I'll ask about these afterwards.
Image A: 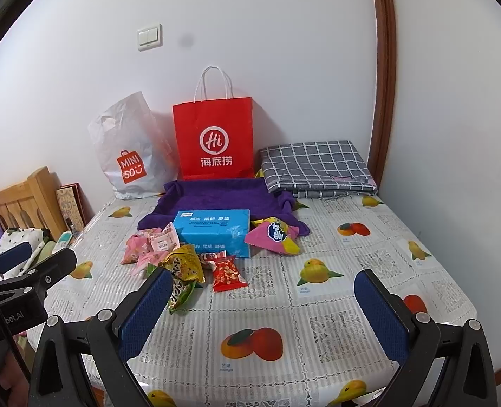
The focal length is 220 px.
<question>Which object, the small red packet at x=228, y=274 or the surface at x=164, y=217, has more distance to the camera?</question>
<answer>surface at x=164, y=217</answer>
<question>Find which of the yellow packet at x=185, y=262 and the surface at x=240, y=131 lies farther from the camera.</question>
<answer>surface at x=240, y=131</answer>
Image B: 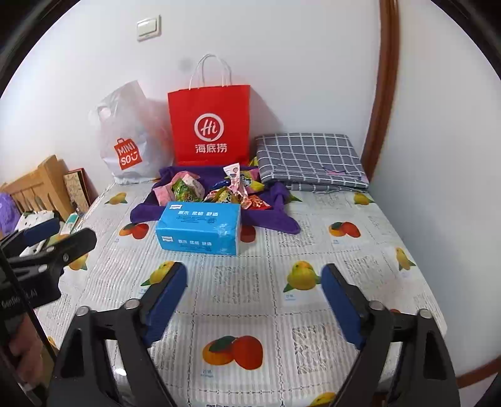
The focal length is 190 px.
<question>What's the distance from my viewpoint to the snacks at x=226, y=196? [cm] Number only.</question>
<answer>39.2</answer>
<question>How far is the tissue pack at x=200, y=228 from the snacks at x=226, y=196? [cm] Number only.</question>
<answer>10.1</answer>
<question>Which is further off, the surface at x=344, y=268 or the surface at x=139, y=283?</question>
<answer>surface at x=344, y=268</answer>
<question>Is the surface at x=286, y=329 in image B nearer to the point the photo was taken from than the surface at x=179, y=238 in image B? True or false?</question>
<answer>True</answer>
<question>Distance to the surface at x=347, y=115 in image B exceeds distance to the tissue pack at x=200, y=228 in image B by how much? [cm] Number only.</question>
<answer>24.6</answer>
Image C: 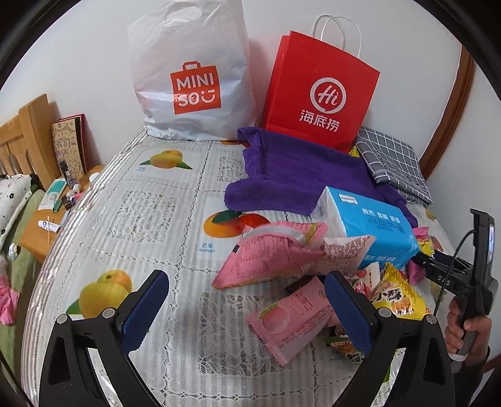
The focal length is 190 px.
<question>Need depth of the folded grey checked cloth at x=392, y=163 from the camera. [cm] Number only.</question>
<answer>41.7</answer>
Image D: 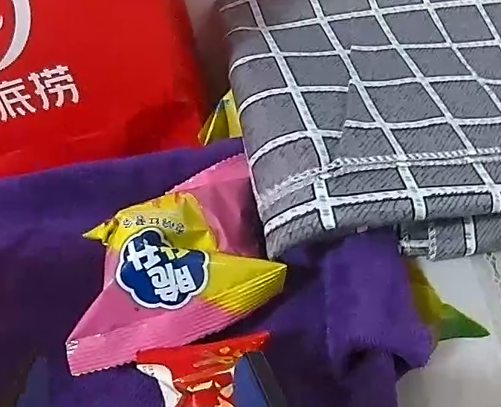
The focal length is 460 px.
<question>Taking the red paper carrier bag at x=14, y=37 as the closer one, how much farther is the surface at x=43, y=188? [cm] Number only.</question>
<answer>5.2</answer>
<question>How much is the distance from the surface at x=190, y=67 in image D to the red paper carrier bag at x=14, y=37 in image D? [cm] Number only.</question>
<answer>10.8</answer>
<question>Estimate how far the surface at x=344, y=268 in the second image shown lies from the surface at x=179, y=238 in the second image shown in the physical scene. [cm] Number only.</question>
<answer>31.1</answer>
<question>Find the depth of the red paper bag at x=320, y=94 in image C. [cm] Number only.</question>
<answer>31.8</answer>
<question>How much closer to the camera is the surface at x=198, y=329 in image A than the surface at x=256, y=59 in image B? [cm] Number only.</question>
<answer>17.9</answer>
